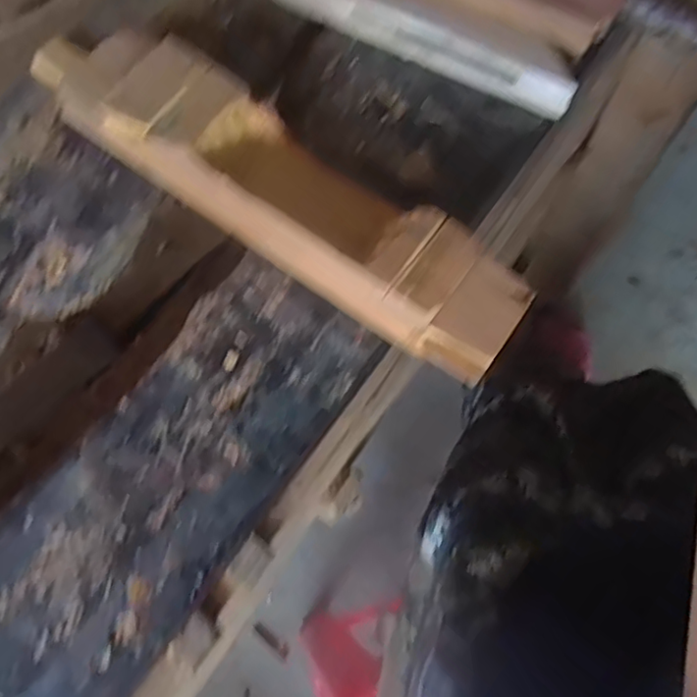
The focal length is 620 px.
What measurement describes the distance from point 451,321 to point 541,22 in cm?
29.6

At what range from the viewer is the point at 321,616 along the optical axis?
40.19 inches

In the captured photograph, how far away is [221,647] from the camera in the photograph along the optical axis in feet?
3.305

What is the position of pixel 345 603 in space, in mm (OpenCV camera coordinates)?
(-6, 423, 1028)

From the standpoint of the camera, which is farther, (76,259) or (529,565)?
(76,259)

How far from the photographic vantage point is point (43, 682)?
1.295 ft

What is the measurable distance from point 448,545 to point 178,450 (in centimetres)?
21.1

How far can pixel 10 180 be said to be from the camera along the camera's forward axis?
20.01 inches

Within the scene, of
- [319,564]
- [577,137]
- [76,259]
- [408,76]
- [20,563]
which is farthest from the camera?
[319,564]

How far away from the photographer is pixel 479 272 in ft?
1.476

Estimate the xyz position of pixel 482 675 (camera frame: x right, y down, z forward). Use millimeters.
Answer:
(84, 206, 390)

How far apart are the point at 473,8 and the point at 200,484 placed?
0.463 metres

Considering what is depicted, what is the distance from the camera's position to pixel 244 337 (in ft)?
1.532

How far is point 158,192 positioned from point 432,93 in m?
0.255

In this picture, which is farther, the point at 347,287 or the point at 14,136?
the point at 14,136

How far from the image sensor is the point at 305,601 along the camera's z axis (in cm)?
103.4

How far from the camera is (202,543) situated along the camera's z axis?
0.419 meters

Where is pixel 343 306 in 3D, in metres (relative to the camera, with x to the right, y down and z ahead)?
(-0.004, -0.032, 0.474)

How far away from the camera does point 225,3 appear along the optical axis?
1.910 ft

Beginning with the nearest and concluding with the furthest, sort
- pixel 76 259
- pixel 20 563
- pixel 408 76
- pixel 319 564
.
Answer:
pixel 20 563
pixel 76 259
pixel 408 76
pixel 319 564

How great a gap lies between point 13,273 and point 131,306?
1.521ft

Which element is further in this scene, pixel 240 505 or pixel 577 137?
pixel 577 137

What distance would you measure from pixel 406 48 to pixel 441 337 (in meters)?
0.285
